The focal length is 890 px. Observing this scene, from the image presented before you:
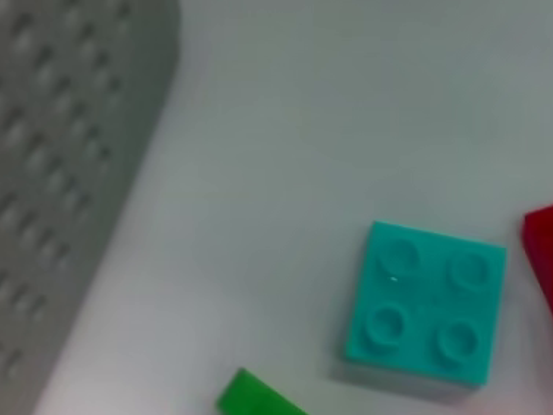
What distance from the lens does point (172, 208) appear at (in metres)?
0.21

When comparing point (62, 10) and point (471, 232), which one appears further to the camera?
point (471, 232)

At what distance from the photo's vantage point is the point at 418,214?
21.1 centimetres

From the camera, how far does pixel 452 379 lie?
0.19 m

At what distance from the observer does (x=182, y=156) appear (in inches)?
8.54

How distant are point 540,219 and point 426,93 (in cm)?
4.3

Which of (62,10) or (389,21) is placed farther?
(389,21)

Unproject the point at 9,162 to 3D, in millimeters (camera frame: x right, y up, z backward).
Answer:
(-40, 7, -137)

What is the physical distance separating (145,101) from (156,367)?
5.9 centimetres

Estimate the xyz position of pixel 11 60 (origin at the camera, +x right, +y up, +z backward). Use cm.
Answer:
(-3.7, 2.1, -12.8)

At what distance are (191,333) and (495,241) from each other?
74 millimetres

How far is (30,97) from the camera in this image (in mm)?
137

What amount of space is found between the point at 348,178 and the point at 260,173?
2.1 centimetres

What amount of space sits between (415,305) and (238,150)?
0.06 metres

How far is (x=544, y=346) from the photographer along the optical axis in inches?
7.92

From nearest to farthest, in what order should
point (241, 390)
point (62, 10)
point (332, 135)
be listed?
point (62, 10) → point (241, 390) → point (332, 135)

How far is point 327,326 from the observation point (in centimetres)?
20.4

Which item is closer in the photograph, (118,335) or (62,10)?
(62,10)

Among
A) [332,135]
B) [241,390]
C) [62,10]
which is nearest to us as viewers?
[62,10]

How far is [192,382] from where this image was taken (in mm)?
202

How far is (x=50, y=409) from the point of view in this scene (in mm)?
201

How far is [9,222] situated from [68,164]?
0.02 m

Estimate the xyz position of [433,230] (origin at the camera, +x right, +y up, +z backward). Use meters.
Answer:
(0.037, -0.006, -0.210)
